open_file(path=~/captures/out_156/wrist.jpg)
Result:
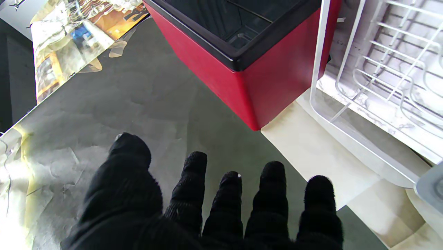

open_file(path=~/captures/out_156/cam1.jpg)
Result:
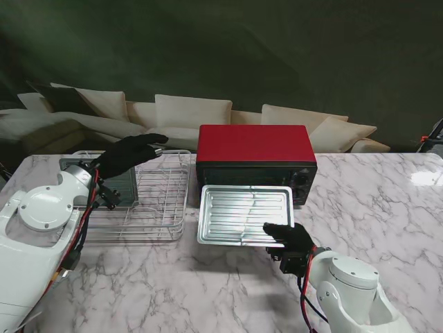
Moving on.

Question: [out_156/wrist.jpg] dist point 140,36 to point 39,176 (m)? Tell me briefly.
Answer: ~0.742 meters

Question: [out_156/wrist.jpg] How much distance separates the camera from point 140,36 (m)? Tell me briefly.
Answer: 0.908 meters, roughly.

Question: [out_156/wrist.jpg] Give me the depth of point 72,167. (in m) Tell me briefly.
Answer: Looks like 0.728 meters.

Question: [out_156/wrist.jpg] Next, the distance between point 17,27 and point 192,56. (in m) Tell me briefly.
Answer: It comes to 5.646 meters.

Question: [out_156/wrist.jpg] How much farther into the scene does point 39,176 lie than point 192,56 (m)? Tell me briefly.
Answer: by 0.400 meters

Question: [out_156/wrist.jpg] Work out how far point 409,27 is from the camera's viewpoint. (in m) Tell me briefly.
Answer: Somewhere near 0.219 meters.

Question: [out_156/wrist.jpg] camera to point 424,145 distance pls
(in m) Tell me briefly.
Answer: The depth is 0.305 meters.

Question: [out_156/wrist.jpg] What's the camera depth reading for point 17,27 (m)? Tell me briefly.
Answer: I'd say 3.767 meters.

